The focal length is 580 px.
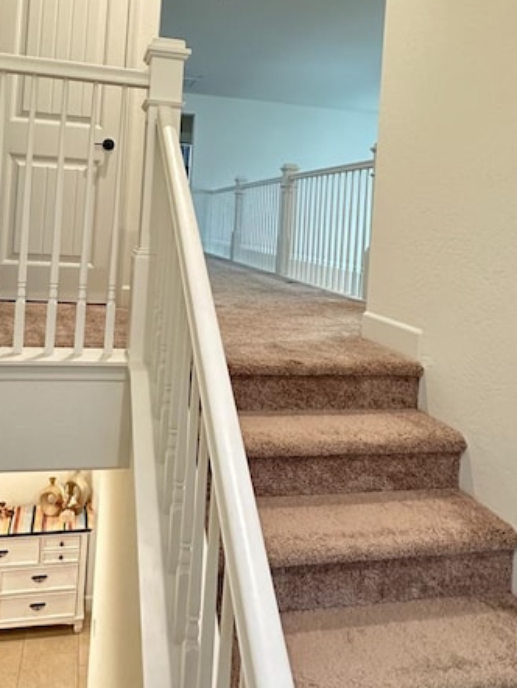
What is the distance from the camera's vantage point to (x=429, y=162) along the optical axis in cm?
219

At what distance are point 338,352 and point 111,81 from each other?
4.35ft

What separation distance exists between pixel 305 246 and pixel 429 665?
3.56 metres

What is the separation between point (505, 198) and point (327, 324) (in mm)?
1257

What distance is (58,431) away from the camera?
190 centimetres

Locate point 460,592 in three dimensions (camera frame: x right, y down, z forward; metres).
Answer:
(0.54, 0.65, 1.88)

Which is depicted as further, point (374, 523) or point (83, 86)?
point (83, 86)

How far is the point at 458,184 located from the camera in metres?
2.04

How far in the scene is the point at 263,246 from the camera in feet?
19.4

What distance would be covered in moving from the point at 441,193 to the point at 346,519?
1152 mm

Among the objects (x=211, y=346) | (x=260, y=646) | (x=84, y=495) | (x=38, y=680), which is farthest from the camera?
(x=84, y=495)

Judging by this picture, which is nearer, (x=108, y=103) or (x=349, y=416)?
(x=349, y=416)

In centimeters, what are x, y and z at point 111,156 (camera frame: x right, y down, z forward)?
(-78, -100, 288)

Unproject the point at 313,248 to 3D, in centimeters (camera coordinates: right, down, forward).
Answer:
(43, -80, 466)

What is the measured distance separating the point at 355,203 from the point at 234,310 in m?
1.24

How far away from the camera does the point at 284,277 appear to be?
5112 mm

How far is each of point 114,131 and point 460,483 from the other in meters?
2.22

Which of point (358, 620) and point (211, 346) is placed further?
point (358, 620)

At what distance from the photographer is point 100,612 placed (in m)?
2.94

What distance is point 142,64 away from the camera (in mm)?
2887

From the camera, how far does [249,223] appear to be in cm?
632

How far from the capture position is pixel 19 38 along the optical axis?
265 cm

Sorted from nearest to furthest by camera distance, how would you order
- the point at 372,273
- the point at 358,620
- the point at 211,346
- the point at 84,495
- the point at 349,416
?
1. the point at 211,346
2. the point at 358,620
3. the point at 349,416
4. the point at 372,273
5. the point at 84,495
